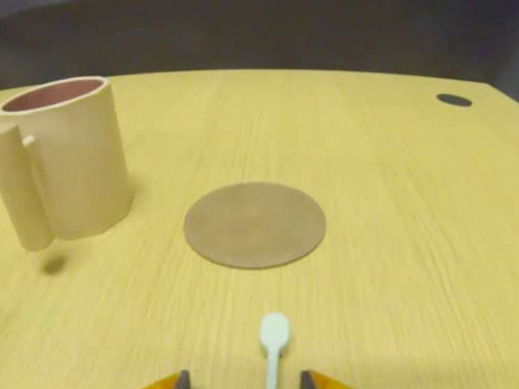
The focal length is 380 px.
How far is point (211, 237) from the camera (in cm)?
23.2
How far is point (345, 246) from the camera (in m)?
0.224
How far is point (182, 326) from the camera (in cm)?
17.5
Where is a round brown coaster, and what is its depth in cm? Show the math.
Location: (256, 225)
Edges: (183, 225), (325, 225)
Size in pixels = 325 - 183 = 142 px
Real size ≈ 9.1 cm
Depth = focal length * real size / size in pixels = 380 * 9.1 / 142 = 24.4 cm
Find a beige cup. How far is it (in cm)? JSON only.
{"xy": [55, 157], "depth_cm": 19.3}
